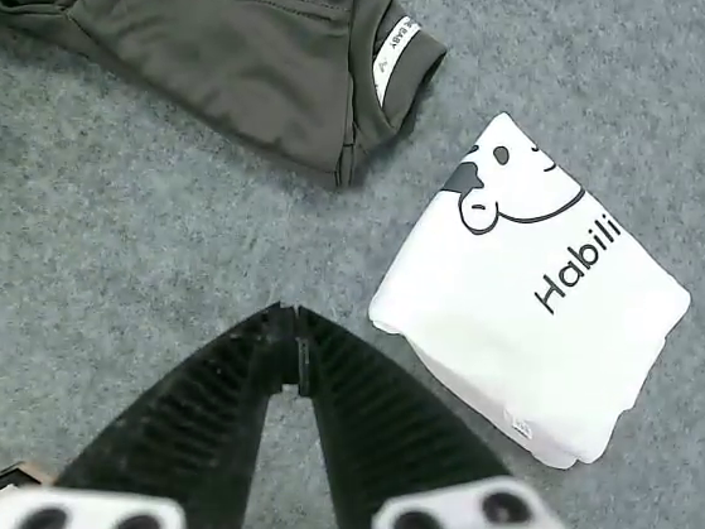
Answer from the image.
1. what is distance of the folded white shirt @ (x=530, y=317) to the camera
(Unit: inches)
I'd estimate 12.6 inches.
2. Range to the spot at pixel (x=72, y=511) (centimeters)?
I'd say 7.3 centimeters.
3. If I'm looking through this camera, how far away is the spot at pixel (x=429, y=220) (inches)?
11.9 inches, roughly.
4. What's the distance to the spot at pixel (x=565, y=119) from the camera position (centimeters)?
Around 34.4 centimeters.
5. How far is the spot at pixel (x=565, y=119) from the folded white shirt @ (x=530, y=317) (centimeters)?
~12.1 centimeters
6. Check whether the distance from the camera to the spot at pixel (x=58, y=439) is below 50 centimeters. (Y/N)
Y
